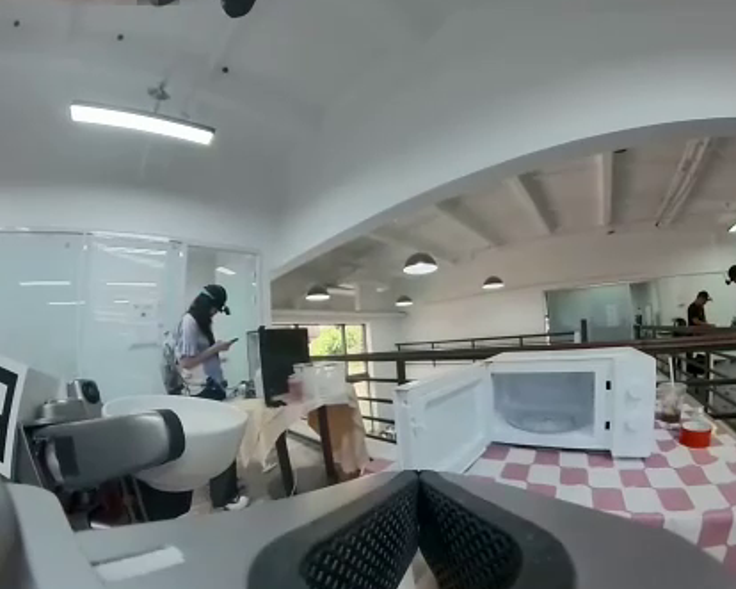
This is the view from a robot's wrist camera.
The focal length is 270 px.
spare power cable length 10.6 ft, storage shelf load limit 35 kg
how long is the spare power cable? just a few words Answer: 10.6 ft
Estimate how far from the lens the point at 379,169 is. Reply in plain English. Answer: The range from the camera to the point at 379,169 is 2.31 m.
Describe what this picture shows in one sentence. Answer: A wide-angle gripper view of a bright indoor space with an open white microwave on a checkered tablecloth, a large white bowl on the left, and a person in a cap looking at a phone.
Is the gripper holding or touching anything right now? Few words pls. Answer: No, nothing visible
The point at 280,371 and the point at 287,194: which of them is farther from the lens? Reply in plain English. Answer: Measured from the camera, the farther of the point at 280,371 and the point at 287,194 is the point at 287,194.
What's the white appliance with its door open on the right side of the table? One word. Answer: Microwave
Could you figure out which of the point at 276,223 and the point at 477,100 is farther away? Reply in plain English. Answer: Of the point at 276,223 and the point at 477,100, the more remote from the camera is the point at 276,223.
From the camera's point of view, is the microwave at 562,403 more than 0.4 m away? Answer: Yep.
